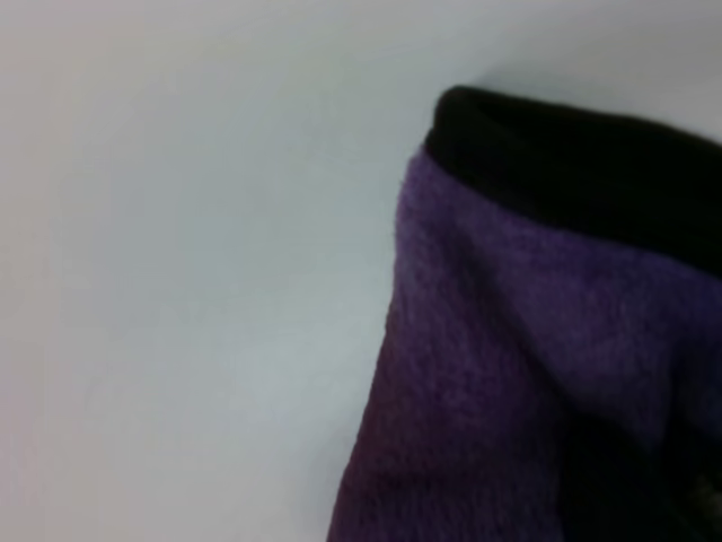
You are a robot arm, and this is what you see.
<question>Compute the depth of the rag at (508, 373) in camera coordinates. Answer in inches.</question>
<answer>5.1 in</answer>
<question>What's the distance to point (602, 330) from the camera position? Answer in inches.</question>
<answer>5.0 in</answer>
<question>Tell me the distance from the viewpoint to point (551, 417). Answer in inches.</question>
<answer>5.1 in</answer>
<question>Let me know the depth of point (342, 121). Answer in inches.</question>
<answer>5.3 in</answer>
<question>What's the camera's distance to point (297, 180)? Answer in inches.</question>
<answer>5.4 in</answer>
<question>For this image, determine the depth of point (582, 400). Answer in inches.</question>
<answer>5.1 in</answer>
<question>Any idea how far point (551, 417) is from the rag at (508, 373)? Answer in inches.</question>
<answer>0.5 in</answer>
